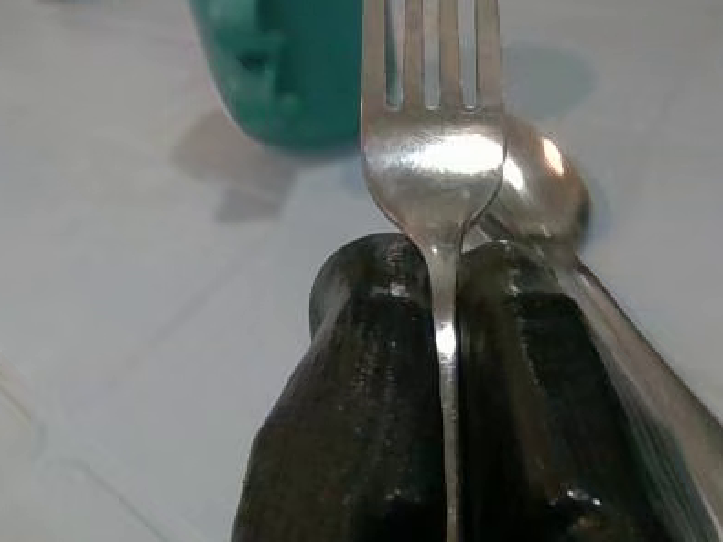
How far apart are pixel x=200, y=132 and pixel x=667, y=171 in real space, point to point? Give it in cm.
20.5
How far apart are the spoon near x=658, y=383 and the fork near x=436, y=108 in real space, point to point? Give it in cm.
10.4
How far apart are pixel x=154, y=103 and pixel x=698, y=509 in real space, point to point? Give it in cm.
36.3
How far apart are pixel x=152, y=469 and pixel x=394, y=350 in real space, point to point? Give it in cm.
14.3
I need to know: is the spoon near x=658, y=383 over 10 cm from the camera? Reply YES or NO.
YES
